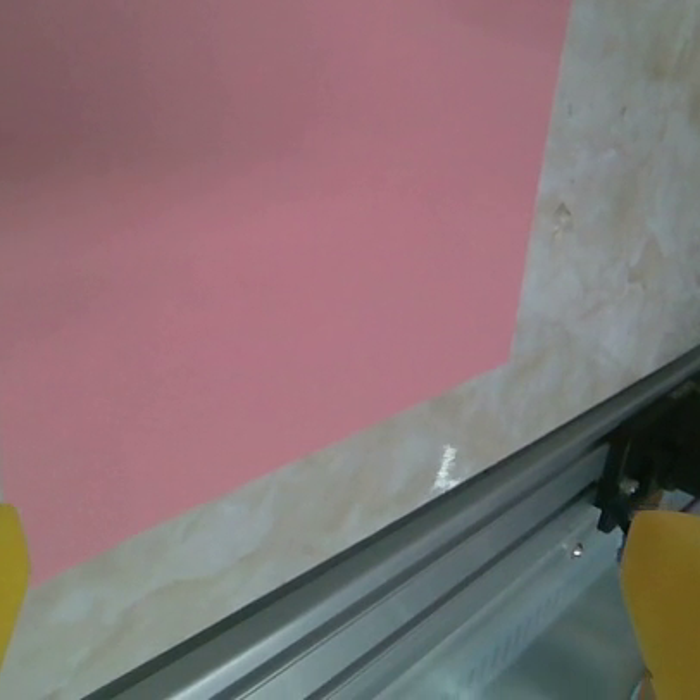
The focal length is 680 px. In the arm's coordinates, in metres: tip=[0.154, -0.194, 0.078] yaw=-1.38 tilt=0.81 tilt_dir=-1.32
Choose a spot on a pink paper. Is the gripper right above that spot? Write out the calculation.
Pink paper: at (259, 92)
Spot straight below the gripper: (85, 369)
Offset right in the picture ≈ 0.047 m
Offset up in the picture ≈ 0.050 m
Picture right, in the arm's axes = (cos(yaw), sin(yaw)) = (cos(-1.38), sin(-1.38)) = (0.190, -0.982)
Picture up, in the arm's axes = (-sin(yaw), cos(yaw)) = (0.982, 0.190)
Move = offset right · picture right + offset up · picture up = 0.047 · (0.190, -0.982) + 0.050 · (0.982, 0.190) = (0.058, -0.037) m
Target = tip + move = (0.154, -0.194) + (0.058, -0.037) = (0.212, -0.231) m
Distance to move = √(0.058² + (-0.037)²) = 0.069 m
Lined up (within 0.02 m)? 0.069 ≥ 0.02, so no
